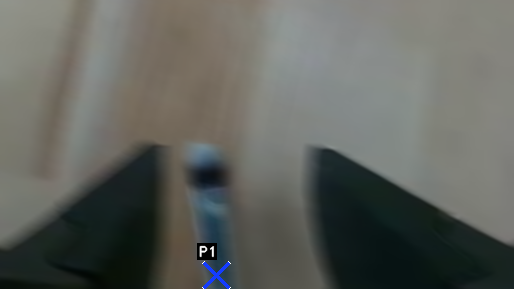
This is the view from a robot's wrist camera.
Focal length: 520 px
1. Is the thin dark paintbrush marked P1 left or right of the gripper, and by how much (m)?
Left 0.005m
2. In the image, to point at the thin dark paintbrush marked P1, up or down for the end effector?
Down
